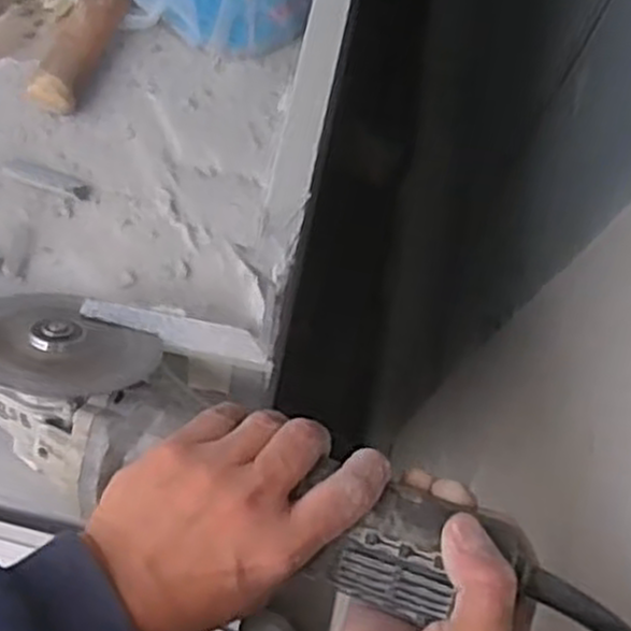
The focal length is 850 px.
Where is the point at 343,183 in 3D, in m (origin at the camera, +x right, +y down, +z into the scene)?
(0.045, -0.234, 1.532)

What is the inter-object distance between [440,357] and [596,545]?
749mm

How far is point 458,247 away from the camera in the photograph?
1.29m

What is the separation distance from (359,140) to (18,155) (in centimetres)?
106.7

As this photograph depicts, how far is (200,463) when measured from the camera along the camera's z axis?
0.37 meters

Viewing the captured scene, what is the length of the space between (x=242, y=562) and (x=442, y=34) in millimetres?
1322

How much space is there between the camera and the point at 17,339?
1.377ft

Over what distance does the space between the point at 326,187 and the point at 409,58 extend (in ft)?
0.88

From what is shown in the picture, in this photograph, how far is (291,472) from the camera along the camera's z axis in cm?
38.0

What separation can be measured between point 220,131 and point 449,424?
481mm

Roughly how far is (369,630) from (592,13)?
66.3 centimetres

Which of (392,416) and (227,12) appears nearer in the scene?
(227,12)

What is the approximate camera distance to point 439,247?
4.395 feet

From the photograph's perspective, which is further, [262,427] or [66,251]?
[66,251]

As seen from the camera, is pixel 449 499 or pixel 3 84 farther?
pixel 3 84

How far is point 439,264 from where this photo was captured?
1.32 metres

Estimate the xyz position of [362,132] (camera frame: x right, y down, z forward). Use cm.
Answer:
(7.9, -32.2, 153.2)

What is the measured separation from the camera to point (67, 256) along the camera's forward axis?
0.49 metres

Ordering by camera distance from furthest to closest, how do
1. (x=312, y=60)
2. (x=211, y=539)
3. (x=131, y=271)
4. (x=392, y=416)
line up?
(x=392, y=416)
(x=131, y=271)
(x=312, y=60)
(x=211, y=539)

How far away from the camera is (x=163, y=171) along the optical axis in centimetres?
52.2

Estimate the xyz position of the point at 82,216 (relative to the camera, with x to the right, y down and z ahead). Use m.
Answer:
(-0.142, -0.060, 0.503)

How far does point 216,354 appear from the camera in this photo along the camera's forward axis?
44.9cm

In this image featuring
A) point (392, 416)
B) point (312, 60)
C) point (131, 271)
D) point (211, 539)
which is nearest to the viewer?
point (211, 539)
